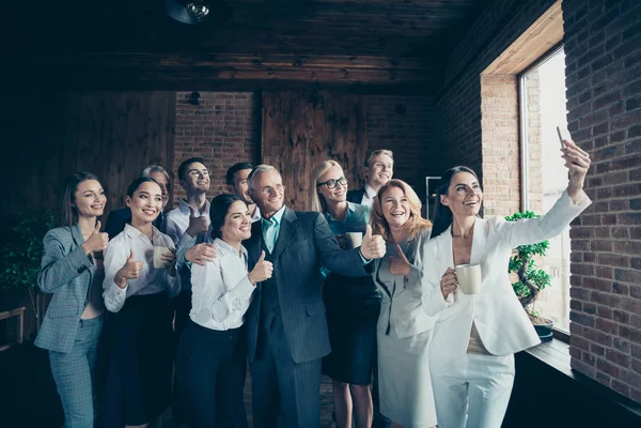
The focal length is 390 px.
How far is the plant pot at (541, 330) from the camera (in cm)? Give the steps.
Opposite edges: (532, 315), (544, 343)
True span ≈ 21.2 cm
Span in the image = sqrt((544 - 532)^2 + (343 - 315)^2) = 30 px
Depth = focal length * true span / span in the image = 390 * 21.2 / 30 = 275.6 cm
